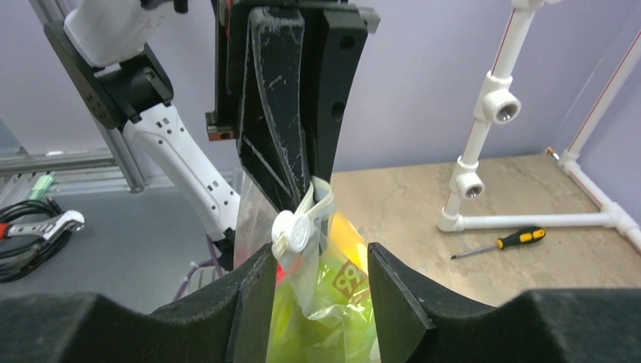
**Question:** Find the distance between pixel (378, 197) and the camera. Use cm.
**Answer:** 72.7 cm.

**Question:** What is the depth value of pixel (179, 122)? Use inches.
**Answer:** 17.4 in.

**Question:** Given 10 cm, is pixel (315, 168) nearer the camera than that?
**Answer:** No.

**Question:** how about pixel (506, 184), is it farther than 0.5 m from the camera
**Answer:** Yes.

